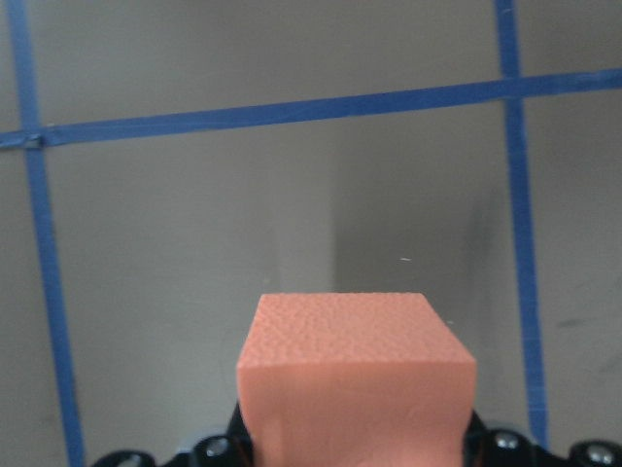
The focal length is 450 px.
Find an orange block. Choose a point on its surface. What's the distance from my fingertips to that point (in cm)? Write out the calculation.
Where the fingertips would meet: at (346, 397), depth: about 16.0 cm
Orange block: at (355, 379), depth: about 11.7 cm
Ahead = object depth - fingertip depth = 11.7 - 16.0 = -4.3 cm
Right of the fingertips: about -0.1 cm
Down from the fingertips: about -2.0 cm
Distance = sqrt(ahead^2 + right^2 + down^2) = sqrt((-4.3)^2 + (-0.1)^2 + (-2.0)^2) = 4.7 cm
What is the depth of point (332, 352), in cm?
12.3
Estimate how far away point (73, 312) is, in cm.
23.6
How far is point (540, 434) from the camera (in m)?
0.232
